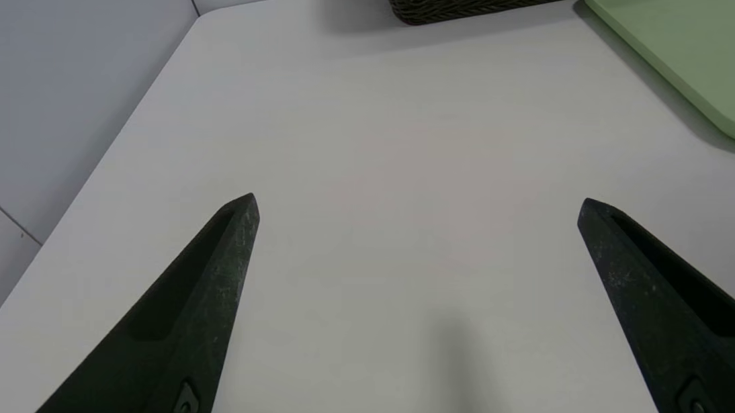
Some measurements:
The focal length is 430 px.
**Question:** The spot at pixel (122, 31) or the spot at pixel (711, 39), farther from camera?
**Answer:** The spot at pixel (122, 31) is farther.

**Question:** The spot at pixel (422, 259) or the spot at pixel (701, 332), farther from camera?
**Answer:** The spot at pixel (422, 259) is farther.

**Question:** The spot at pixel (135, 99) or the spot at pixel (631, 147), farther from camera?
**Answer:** The spot at pixel (135, 99) is farther.

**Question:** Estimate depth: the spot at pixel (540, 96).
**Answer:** The camera is 12.1 in from the spot at pixel (540, 96).

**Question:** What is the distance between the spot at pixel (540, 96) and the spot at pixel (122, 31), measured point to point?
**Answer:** They're about 15.2 in apart.

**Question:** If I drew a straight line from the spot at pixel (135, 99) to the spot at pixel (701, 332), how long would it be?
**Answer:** Looks like 18.6 in.

